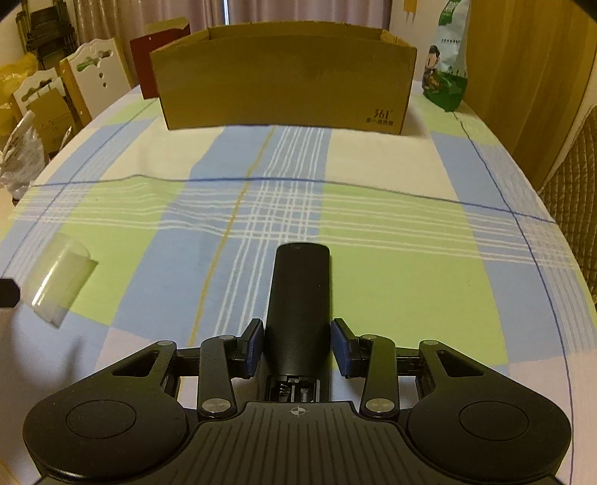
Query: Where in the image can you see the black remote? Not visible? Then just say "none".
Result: (300, 299)
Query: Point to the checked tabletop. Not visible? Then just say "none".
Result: (392, 231)
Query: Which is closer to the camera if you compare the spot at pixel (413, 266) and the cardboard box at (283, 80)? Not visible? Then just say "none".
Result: The spot at pixel (413, 266)
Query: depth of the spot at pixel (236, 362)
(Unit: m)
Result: Approx. 0.092 m
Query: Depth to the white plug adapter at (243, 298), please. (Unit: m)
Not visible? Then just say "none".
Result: none
